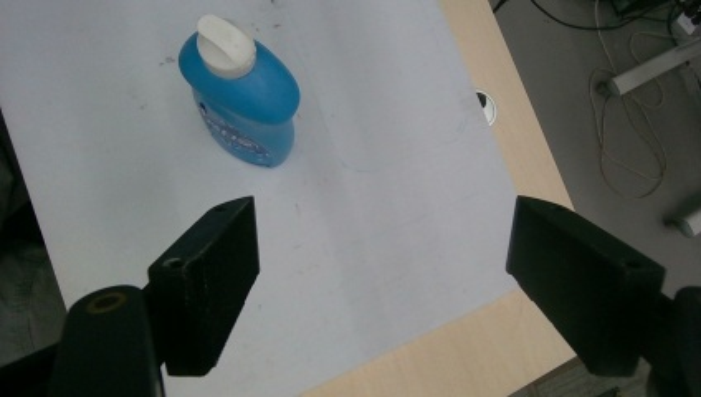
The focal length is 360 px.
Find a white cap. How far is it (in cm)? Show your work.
Pixel: (225, 45)
Edges: (208, 67), (237, 29)
Apparent span = √((237 - 208)² + (67 - 29)²) = 48 px
Actual span ≈ 2.8 cm
Depth = focal length · actual span / apparent span = 360 · 2.8 / 48 = 21.0 cm
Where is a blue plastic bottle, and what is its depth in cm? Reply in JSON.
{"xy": [242, 81], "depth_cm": 22.9}
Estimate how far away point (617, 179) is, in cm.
133.4
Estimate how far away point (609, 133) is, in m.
1.356
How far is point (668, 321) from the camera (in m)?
0.063
